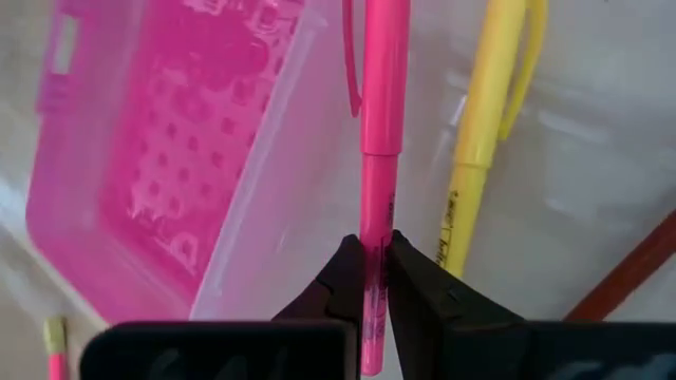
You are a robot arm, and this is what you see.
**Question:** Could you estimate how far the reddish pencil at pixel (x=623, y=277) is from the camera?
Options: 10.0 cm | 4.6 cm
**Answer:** 10.0 cm

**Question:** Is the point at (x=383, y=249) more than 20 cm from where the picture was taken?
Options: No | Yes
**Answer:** No

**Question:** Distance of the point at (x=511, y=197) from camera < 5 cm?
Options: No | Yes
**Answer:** No

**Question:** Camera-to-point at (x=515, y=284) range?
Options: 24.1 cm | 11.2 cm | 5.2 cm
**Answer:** 11.2 cm

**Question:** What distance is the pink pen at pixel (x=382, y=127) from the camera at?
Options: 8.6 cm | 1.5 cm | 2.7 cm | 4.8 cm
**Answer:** 8.6 cm

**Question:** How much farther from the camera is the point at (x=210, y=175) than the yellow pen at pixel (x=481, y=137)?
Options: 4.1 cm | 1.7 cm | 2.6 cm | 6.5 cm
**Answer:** 6.5 cm

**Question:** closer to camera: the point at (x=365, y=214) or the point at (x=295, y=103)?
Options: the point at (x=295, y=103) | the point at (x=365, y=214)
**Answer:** the point at (x=365, y=214)

